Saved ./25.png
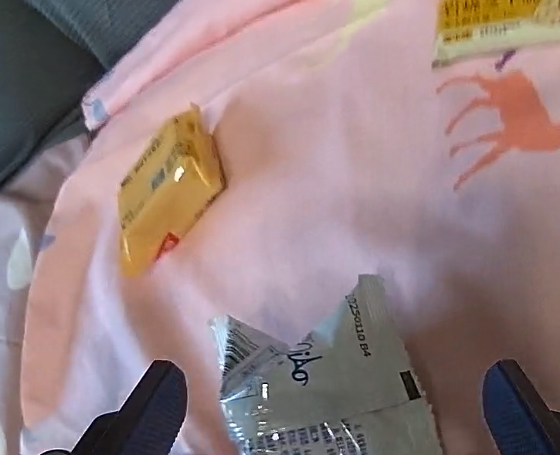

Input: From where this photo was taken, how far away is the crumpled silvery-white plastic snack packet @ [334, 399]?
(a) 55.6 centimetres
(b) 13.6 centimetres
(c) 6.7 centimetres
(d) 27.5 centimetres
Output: b
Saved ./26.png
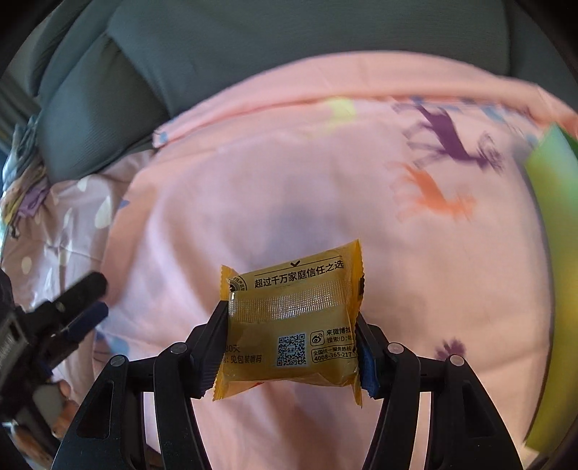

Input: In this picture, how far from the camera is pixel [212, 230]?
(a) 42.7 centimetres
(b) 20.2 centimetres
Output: b
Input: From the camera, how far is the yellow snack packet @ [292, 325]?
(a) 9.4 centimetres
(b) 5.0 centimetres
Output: a
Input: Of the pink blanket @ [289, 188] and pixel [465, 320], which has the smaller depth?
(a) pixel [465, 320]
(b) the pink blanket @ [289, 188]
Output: a
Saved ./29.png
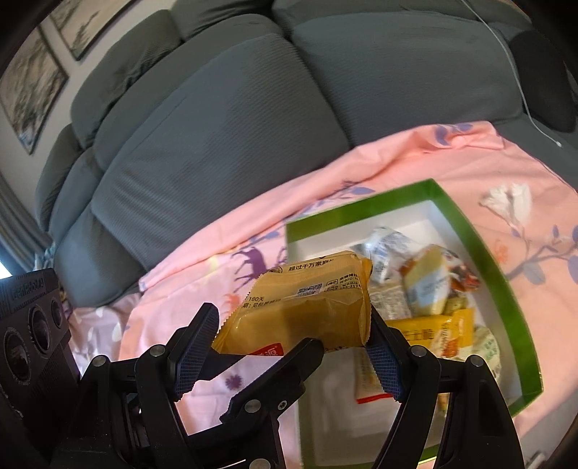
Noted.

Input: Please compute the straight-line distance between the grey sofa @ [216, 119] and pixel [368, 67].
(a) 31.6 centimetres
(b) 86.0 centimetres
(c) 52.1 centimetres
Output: a
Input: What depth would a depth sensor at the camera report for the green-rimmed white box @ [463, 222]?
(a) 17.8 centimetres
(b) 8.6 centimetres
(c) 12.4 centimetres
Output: a
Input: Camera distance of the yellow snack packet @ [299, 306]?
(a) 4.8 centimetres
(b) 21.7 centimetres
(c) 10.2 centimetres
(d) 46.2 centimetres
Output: c
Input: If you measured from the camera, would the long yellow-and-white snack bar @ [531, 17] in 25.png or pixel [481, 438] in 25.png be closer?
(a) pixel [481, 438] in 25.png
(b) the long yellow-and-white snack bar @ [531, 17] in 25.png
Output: a
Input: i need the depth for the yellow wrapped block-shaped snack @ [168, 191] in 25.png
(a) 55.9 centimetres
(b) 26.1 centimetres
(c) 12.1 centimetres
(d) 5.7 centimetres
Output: b
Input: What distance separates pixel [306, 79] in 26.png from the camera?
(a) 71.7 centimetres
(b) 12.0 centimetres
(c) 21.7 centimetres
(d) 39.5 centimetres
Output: c
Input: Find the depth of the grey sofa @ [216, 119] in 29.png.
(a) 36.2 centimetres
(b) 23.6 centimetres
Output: a
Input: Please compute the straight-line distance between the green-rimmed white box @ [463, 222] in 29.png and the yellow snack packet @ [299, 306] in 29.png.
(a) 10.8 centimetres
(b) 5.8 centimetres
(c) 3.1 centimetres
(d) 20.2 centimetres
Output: d
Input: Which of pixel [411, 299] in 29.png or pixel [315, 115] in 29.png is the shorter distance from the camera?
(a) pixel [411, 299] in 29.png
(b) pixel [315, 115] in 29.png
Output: a
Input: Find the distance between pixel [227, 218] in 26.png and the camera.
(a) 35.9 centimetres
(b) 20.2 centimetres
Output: b
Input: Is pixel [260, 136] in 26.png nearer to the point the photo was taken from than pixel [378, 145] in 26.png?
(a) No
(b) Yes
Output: a
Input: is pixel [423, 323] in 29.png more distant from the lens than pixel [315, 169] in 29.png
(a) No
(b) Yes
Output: a
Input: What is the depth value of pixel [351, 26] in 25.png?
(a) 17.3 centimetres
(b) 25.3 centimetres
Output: b
